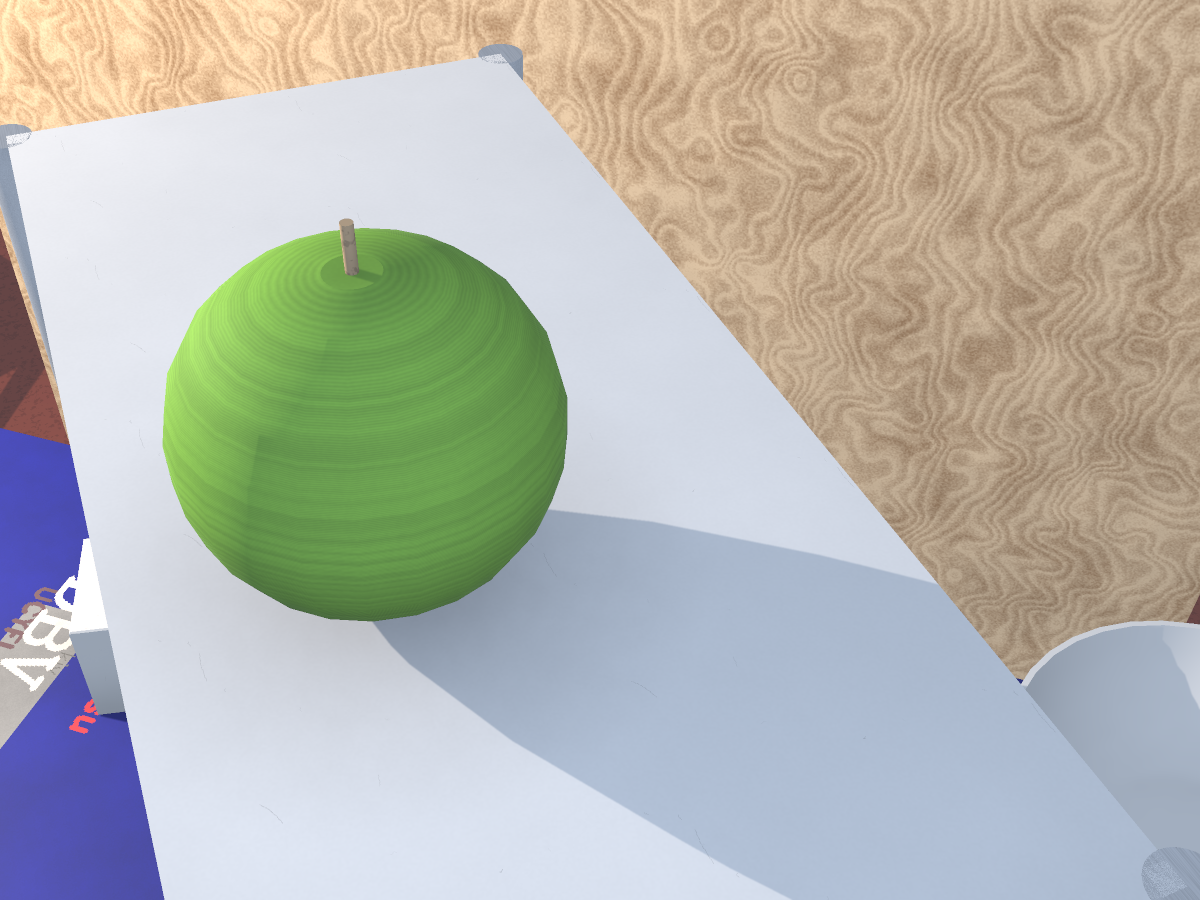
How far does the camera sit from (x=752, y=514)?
29.7 cm

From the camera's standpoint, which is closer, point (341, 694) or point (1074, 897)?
point (1074, 897)

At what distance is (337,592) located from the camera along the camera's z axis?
0.784ft

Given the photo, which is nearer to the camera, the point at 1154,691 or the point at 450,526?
the point at 450,526

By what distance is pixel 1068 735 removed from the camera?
66.8 cm

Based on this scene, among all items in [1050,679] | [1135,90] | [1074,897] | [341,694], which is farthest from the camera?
[1135,90]

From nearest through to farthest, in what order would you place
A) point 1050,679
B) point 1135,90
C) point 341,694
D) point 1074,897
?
point 1074,897
point 341,694
point 1050,679
point 1135,90

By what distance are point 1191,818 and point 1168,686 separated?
6.6cm

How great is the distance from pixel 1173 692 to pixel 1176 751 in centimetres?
2.9

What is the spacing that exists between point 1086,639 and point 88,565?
0.502 m

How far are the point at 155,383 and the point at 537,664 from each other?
12.8 centimetres

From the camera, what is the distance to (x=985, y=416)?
1.019 metres

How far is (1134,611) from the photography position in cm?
109.7

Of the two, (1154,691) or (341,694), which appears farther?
(1154,691)

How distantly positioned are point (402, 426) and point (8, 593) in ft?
1.990

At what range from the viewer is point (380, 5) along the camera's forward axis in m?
0.950

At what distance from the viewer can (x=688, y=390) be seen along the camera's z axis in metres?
0.328

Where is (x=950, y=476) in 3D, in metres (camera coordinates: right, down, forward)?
(0.278, 0.021, 1.066)

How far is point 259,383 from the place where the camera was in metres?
0.227

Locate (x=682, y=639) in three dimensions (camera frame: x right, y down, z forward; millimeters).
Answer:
(17, 38, 269)

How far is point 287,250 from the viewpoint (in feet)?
0.812

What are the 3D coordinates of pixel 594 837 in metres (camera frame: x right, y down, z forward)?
(-0.001, 0.068, 0.235)

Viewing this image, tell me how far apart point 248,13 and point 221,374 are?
2.753 feet
